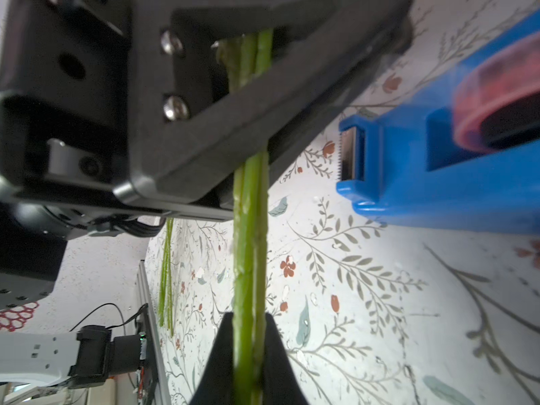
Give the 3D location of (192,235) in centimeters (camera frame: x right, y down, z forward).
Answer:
(-13.7, 5.3, 38.3)

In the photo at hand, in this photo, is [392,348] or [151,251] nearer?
[392,348]

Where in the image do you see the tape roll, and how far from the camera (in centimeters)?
(516, 88), 6.3 centimeters

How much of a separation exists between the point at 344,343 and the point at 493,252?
3.43 inches

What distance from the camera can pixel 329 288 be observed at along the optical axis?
6.24 inches

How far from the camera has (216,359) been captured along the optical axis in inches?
2.70

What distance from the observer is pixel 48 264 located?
0.111 meters

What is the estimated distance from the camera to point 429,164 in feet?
0.315

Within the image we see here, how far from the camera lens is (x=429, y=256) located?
4.70 inches

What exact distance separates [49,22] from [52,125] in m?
0.025

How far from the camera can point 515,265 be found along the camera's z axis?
0.322ft

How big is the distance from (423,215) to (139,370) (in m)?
0.578

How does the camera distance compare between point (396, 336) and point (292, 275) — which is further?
point (292, 275)

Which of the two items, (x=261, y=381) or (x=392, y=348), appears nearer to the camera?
(x=261, y=381)

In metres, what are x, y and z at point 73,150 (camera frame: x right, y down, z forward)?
(-0.055, -0.014, 0.058)

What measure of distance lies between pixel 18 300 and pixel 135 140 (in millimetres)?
133

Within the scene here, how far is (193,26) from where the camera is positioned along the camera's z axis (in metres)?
0.073

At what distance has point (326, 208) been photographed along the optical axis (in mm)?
172

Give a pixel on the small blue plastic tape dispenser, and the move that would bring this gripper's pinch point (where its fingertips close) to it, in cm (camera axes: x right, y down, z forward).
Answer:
(453, 168), offset (7.3, -6.0, -0.9)
